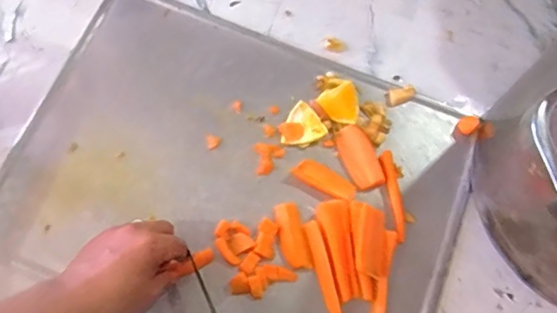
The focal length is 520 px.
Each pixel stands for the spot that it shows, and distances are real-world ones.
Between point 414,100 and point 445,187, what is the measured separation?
99 millimetres

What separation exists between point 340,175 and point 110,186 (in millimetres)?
239

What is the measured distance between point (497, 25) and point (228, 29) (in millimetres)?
306

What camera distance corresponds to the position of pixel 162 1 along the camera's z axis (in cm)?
60.3

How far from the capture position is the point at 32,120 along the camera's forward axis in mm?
550

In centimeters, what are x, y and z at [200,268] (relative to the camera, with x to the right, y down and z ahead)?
(-7.5, 10.8, 49.9)

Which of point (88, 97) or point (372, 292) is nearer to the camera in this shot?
point (372, 292)

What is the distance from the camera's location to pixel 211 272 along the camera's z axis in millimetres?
500

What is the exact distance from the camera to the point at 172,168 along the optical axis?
1.793 ft

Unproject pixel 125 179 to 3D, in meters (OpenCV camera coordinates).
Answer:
(-0.159, 0.024, 0.540)

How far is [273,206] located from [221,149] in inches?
3.38

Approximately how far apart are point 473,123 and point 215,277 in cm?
31.3

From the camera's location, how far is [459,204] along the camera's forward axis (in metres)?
0.54

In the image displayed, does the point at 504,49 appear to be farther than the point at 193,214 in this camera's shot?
Yes

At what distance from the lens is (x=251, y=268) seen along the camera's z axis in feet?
1.64

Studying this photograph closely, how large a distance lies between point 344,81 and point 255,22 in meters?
0.12

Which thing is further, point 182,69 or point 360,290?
point 182,69

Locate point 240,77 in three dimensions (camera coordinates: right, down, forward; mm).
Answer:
(-43, -88, 573)

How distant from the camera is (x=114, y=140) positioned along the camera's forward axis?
550mm

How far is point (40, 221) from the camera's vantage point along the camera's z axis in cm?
51.8

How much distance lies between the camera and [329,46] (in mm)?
589
